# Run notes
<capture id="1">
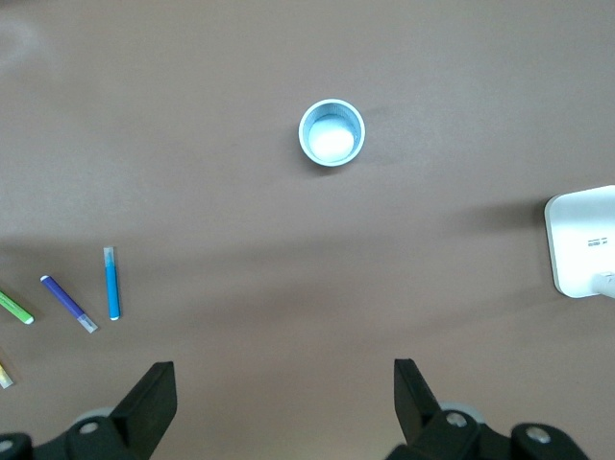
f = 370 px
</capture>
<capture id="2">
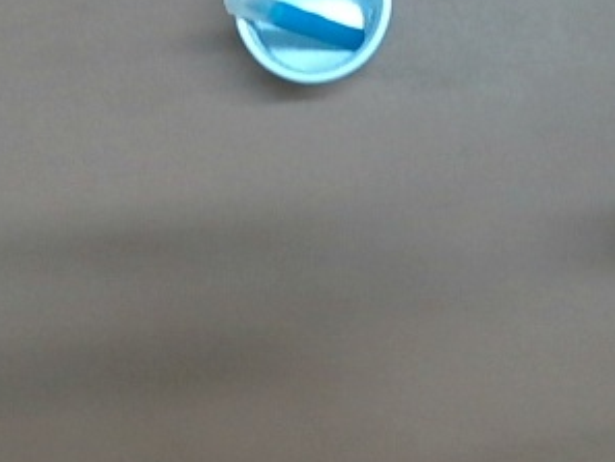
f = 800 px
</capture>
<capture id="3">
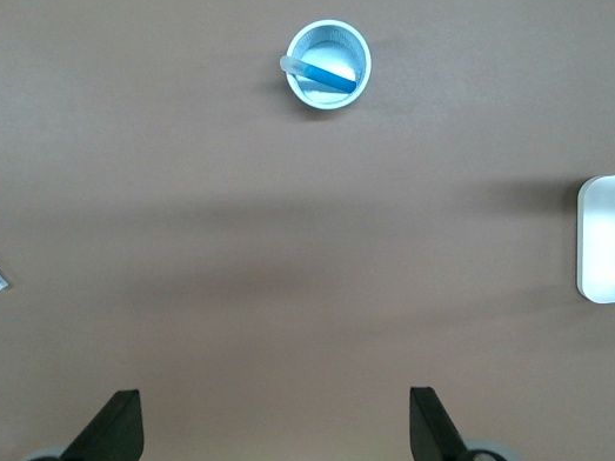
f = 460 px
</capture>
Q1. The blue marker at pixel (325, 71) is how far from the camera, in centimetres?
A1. The depth is 50.9cm.

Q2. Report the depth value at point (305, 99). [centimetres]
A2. I'd say 50.0cm.

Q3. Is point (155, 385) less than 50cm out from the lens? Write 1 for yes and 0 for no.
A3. 0

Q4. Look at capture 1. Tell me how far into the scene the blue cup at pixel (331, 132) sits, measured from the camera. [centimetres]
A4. That's 59.4cm.

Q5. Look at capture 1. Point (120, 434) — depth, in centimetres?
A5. It's about 10.9cm away.

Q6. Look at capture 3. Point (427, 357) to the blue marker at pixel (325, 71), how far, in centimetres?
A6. ~41.0cm

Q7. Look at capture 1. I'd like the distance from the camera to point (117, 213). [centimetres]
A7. It's about 64.3cm away.

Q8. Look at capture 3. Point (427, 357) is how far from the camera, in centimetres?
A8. It's roughly 64.3cm from the lens.

